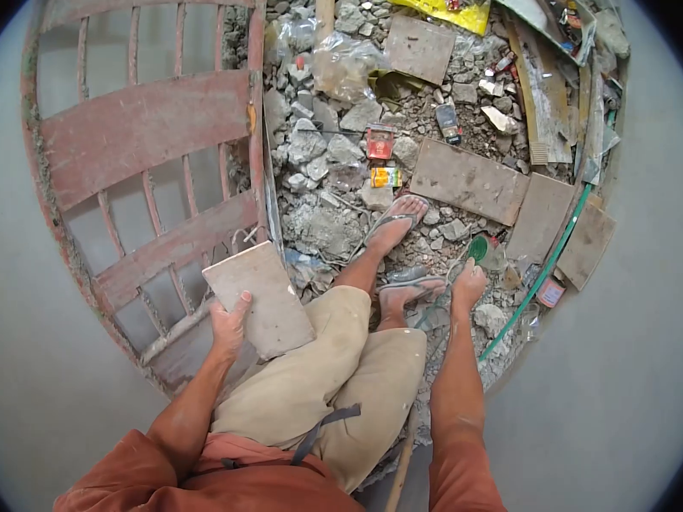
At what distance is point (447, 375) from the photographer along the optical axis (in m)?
0.390

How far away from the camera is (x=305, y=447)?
349 millimetres

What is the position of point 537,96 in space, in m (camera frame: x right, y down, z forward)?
(0.574, -0.467, 0.496)

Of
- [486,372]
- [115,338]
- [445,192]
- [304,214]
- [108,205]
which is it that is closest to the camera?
[108,205]

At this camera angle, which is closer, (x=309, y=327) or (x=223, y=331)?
(x=223, y=331)

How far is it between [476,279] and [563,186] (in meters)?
0.470

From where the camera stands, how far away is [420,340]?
58.6 centimetres

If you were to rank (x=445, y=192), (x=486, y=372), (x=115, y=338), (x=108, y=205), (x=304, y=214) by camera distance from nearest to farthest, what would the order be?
(x=108, y=205)
(x=115, y=338)
(x=445, y=192)
(x=304, y=214)
(x=486, y=372)

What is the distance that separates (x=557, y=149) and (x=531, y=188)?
17.1 cm

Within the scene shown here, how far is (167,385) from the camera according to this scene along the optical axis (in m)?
0.671

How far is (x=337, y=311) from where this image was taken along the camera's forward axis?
54.3cm

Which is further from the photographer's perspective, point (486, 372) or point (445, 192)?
point (486, 372)

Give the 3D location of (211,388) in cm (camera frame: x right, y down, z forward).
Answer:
(-21.4, 21.8, 35.6)

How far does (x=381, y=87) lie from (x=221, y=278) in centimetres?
62.5

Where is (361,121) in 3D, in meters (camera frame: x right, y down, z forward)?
(0.061, -0.393, 0.696)

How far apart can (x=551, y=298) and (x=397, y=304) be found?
0.578 metres

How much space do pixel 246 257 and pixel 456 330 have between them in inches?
16.27

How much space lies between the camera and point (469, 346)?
16.92 inches

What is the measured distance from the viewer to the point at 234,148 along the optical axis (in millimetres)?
784

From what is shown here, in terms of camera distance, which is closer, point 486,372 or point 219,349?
point 219,349

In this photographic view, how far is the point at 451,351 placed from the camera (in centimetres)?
43.5

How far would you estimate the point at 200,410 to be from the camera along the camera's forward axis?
0.315 meters

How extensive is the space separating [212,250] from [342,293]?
43.0 cm
